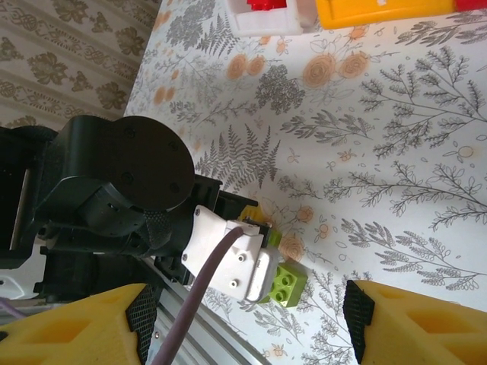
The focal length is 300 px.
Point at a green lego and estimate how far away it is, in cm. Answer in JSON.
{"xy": [290, 280], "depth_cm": 27.6}
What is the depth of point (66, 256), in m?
0.404
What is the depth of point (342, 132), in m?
0.297
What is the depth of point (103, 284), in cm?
44.3
